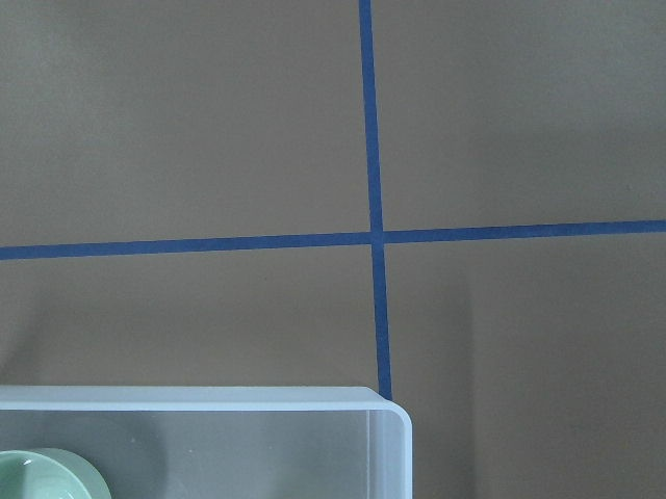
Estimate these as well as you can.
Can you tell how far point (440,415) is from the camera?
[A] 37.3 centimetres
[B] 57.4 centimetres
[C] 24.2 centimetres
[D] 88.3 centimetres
[A]

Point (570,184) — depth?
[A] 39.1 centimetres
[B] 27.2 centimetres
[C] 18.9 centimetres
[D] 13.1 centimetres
[A]

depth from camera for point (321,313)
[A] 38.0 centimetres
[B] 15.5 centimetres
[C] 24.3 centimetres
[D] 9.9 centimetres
[A]

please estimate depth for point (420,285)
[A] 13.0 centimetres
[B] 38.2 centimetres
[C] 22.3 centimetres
[B]

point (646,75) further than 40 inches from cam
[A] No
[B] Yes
[A]

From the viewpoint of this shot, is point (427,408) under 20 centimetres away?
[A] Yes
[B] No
[B]

